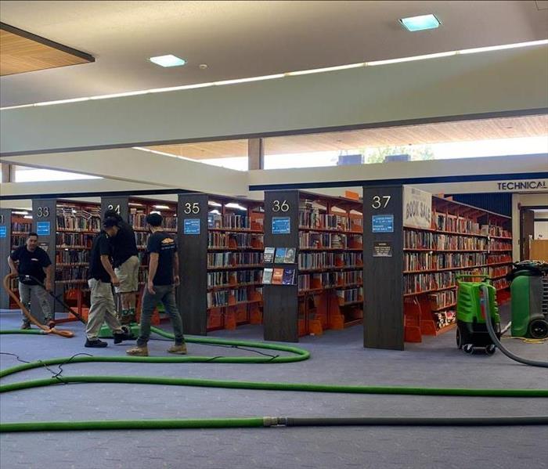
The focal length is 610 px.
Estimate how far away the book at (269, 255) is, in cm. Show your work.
Edge pixels: (269, 247), (269, 263)
True size ≈ 24.2 cm
Size in the image = 263 - 247 = 16 px
Distance = focal length × true size / size in the image = 610 × 24.2 / 16 = 922.6 cm
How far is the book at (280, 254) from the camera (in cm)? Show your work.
Edge pixels: (281, 247), (279, 263)
True size ≈ 23.6 cm
Size in the image = √((281 - 279)² + (263 - 247)²) = 16 px
Distance = focal length × true size / size in the image = 610 × 23.6 / 16 = 899.8 cm
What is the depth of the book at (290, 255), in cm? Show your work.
Edge pixels: (289, 247), (289, 264)
True size ≈ 24.5 cm
Size in the image = 264 - 247 = 17 px
Distance = focal length × true size / size in the image = 610 × 24.5 / 17 = 879.1 cm
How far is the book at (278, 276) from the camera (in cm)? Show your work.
Edge pixels: (278, 267), (276, 284)
True size ≈ 25.2 cm
Size in the image = √((278 - 276)² + (284 - 267)²) = 17 px
Distance = focal length × true size / size in the image = 610 × 25.2 / 17 = 904.2 cm
